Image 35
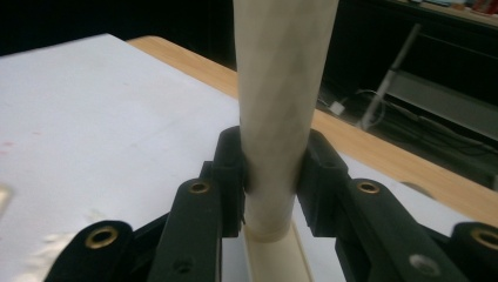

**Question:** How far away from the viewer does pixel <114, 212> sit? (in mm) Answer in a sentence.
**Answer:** I'd say 206 millimeters.

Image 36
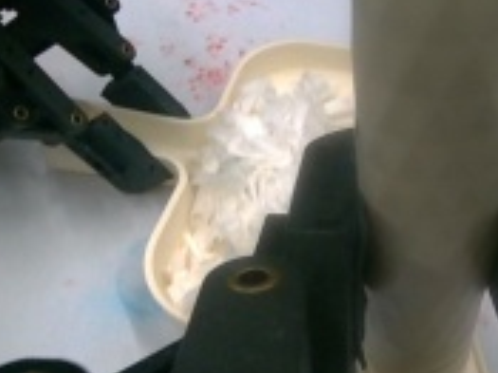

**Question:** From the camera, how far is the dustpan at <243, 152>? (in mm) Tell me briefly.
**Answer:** Around 271 millimeters.

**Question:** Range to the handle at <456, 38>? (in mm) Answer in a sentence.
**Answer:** The camera is 63 millimeters from the handle at <456, 38>.

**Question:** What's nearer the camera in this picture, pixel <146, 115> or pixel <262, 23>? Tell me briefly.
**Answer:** Pixel <146, 115>, I think.

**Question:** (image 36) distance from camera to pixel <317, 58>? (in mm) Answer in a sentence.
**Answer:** The camera is 317 millimeters from pixel <317, 58>.

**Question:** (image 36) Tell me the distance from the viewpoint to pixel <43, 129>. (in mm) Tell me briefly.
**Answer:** 253 millimeters or so.

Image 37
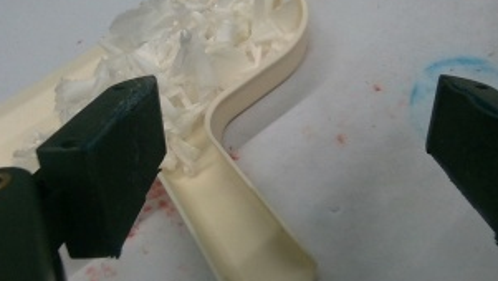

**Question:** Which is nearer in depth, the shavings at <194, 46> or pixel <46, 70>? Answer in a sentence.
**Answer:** That would be the shavings at <194, 46>.

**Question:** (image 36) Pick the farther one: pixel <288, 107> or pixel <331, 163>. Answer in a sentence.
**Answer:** The more distant is pixel <288, 107>.

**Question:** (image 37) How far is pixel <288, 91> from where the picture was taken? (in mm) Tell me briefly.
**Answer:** About 160 millimeters from the camera.

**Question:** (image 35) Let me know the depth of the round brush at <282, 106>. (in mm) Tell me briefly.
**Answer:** Around 71 millimeters.

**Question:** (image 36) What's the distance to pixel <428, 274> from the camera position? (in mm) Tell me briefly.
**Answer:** Estimated at 91 millimeters.

